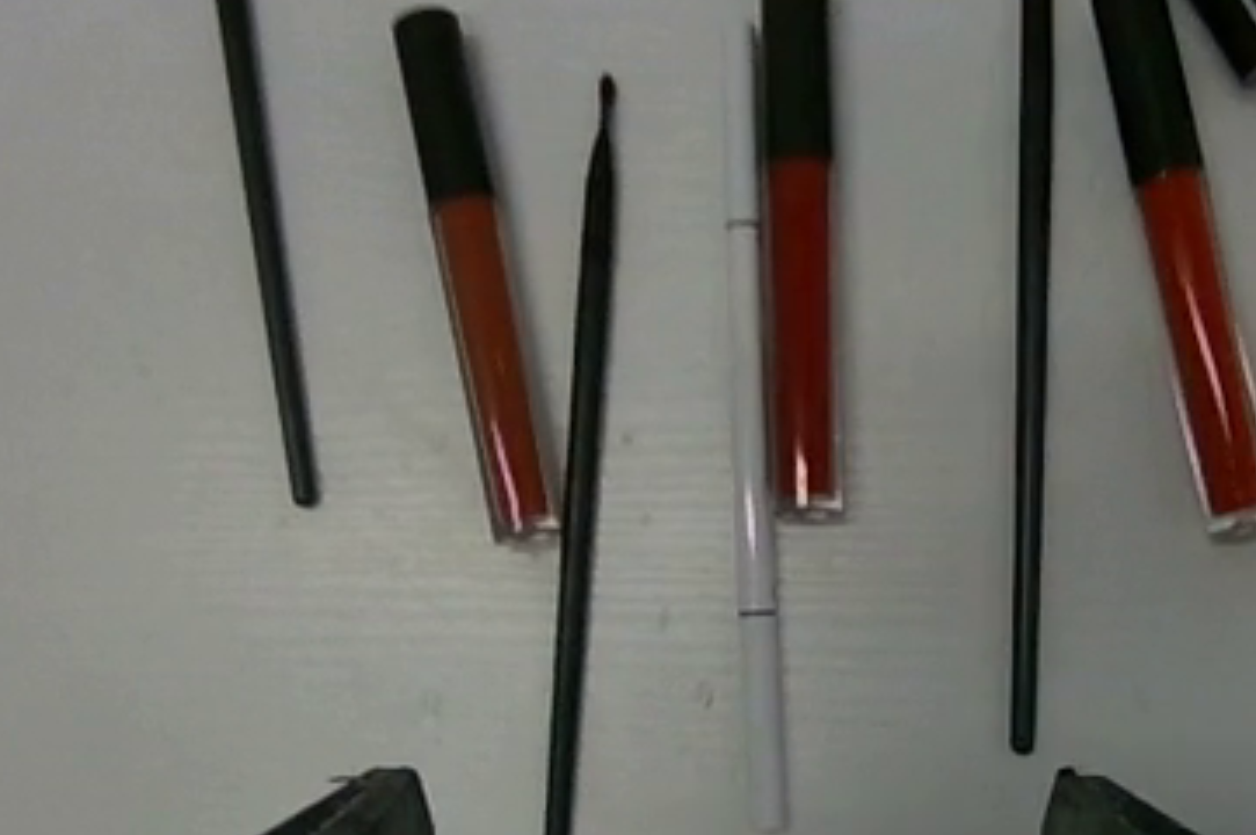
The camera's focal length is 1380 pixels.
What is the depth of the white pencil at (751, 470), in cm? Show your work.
Actual span ~ 15.1 cm
Endpoints: (732, 33), (768, 829)
Apparent span = sqrt((768 - 732)**2 + (829 - 33)**2) = 797 px
Depth = focal length * actual span / apparent span = 1380 * 15.1 / 797 = 26.1 cm
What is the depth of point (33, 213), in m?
0.276
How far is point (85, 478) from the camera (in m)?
0.272
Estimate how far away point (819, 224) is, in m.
0.251
